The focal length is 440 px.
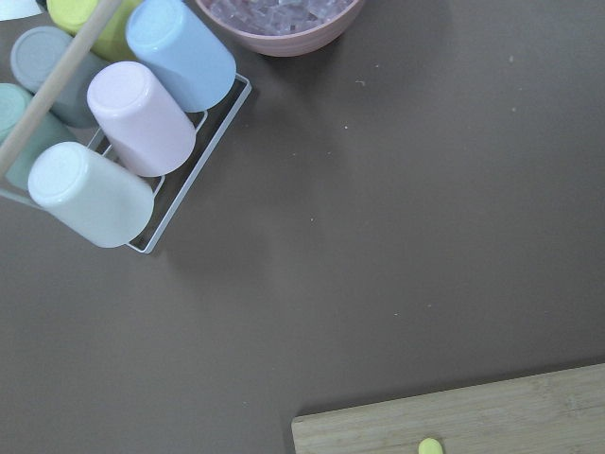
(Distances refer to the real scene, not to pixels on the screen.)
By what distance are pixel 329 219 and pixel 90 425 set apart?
0.342 meters

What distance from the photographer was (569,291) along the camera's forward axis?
0.444 m

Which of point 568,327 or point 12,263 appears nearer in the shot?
point 568,327

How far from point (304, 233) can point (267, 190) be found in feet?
0.213

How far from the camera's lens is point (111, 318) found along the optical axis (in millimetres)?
493

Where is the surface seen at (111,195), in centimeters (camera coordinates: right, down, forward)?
(-16.2, -2.9, 37.1)

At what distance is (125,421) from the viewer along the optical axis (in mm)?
472

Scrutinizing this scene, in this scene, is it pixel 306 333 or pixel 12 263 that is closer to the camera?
pixel 306 333

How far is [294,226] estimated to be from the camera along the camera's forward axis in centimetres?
48.7

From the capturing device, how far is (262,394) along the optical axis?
1.511ft

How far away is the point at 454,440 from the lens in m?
0.420

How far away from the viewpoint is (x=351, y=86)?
507 mm

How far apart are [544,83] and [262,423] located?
18.71 inches

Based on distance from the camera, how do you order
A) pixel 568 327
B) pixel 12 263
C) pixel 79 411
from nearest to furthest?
pixel 568 327 → pixel 79 411 → pixel 12 263

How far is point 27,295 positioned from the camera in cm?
50.9

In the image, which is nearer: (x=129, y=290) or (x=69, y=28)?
(x=69, y=28)

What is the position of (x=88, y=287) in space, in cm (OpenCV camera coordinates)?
(-24.5, 6.6, 50.2)

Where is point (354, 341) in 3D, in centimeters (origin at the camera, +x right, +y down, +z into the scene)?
(5.3, 11.7, 45.9)

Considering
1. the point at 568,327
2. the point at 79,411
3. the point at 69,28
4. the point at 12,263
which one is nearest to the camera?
the point at 69,28

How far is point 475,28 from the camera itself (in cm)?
50.1

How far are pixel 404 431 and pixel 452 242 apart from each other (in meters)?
0.196

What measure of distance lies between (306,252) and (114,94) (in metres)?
0.241

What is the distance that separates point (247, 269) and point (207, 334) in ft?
0.270
